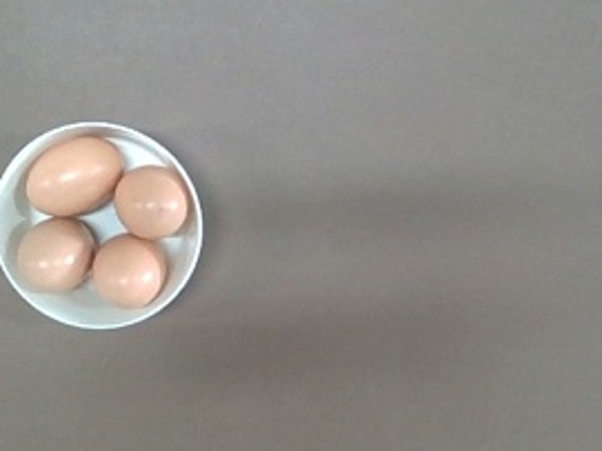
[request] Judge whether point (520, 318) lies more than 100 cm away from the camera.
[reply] nope
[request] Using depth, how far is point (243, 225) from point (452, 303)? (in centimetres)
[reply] 14.1
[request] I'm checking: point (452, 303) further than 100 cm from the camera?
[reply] nope
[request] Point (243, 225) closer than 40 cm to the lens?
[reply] nope
